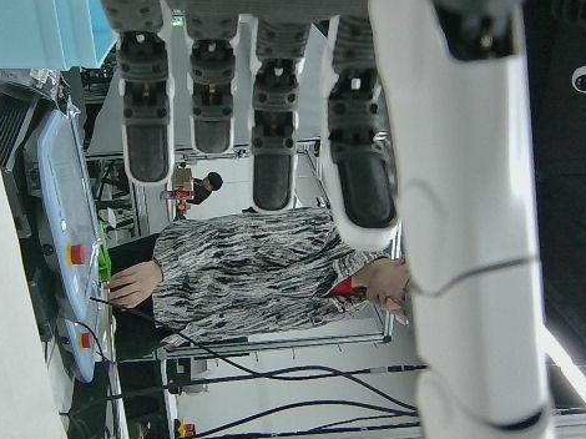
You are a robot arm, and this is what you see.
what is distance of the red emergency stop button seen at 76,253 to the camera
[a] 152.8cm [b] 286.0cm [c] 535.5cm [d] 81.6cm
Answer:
d
